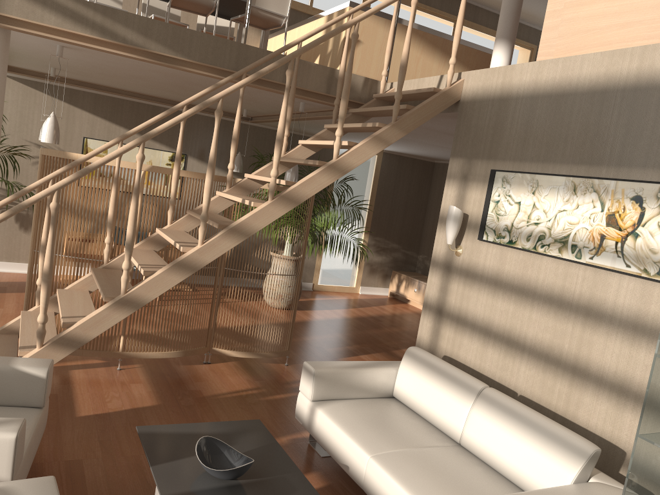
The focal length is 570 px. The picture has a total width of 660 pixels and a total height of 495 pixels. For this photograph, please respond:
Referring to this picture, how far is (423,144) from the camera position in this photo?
7.17 meters

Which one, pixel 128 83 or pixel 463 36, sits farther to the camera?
pixel 463 36

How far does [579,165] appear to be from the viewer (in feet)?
10.8

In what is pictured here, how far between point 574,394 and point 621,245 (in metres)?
0.86

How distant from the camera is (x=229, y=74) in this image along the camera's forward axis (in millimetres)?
4565

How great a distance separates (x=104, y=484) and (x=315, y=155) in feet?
21.2

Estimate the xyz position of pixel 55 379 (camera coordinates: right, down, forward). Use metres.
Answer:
(-2.00, 0.96, 4.16)

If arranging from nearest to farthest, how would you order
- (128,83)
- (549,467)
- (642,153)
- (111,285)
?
(549,467) < (642,153) < (111,285) < (128,83)

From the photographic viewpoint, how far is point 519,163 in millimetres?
3690

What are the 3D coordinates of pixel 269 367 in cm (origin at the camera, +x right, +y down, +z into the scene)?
(-55, 109, 519)

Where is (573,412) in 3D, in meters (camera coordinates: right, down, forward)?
(1.35, 0.91, 3.17)

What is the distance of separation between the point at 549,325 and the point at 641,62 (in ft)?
4.98

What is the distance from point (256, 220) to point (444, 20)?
23.4 ft

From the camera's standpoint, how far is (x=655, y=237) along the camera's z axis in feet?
9.31

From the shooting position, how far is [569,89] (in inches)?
134

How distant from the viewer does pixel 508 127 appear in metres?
3.80

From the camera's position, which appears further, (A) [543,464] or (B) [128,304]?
(B) [128,304]

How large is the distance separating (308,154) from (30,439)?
2.99 meters

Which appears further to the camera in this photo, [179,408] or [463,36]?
[463,36]

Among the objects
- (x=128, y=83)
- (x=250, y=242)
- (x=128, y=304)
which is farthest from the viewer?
(x=250, y=242)

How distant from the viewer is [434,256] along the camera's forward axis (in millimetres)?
4361

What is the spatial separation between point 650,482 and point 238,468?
171 cm

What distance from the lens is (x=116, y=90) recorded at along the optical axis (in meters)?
7.29
